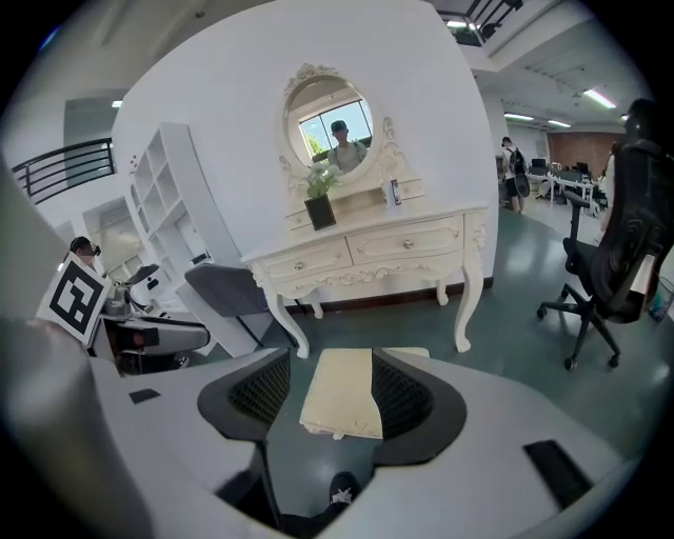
* **the spot at column 380, row 283 depth from viewpoint:** 1103 mm
* **greater camera distance (the spot at column 213, row 372, the spot at column 361, row 311):** The spot at column 361, row 311
* **depth of the spot at column 319, row 337:** 1116 mm
* **nearer the camera, the spot at column 409, row 307 or the spot at column 268, row 173:** The spot at column 268, row 173
* **depth reading for the spot at column 225, row 298:** 821 mm
* **3D dist the spot at column 213, row 372 to the spot at column 380, row 283:** 1105 mm
